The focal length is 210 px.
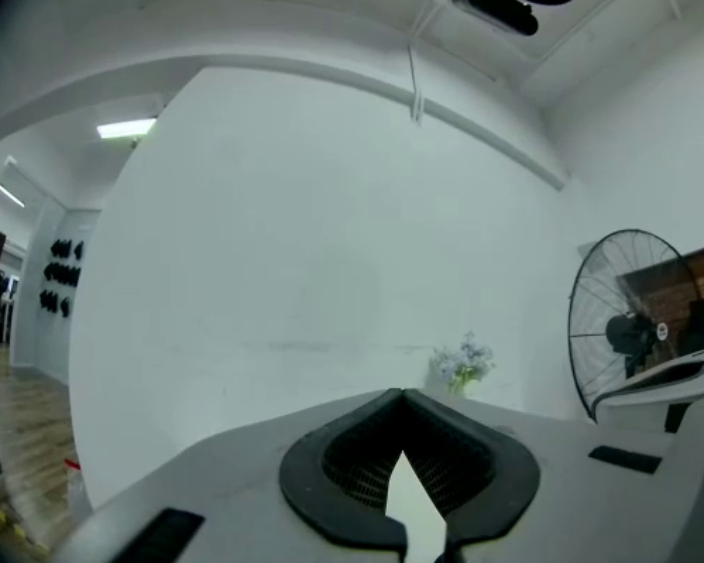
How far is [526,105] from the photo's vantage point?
1159 mm

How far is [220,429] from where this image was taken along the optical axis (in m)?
0.417

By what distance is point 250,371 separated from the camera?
0.467m

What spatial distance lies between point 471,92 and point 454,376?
157.9cm

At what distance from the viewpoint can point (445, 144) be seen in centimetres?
80.3

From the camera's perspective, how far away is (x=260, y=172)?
59.3cm

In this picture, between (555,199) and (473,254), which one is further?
(555,199)

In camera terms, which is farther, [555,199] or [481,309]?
[555,199]

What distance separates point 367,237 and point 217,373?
1.693 feet

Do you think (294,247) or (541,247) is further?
(541,247)

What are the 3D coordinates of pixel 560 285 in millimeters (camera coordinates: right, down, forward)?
(1046, 18, 767)

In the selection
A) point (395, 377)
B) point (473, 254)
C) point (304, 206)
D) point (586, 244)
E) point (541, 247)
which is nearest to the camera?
point (395, 377)

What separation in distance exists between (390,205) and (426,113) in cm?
64.7

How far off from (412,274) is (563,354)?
2.882 feet

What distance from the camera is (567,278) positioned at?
0.799 m

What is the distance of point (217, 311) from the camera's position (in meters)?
0.486

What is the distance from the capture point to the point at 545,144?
1045 mm

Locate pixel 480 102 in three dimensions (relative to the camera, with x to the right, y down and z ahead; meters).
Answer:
(0.724, -1.117, 0.922)

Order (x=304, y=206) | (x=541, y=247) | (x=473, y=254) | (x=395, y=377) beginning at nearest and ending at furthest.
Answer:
(x=395, y=377) → (x=304, y=206) → (x=473, y=254) → (x=541, y=247)

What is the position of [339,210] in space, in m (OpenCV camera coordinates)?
(-0.040, -0.205, 0.611)

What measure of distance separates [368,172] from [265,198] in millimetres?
334

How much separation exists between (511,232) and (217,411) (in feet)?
3.888

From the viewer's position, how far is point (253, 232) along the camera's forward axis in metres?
0.548
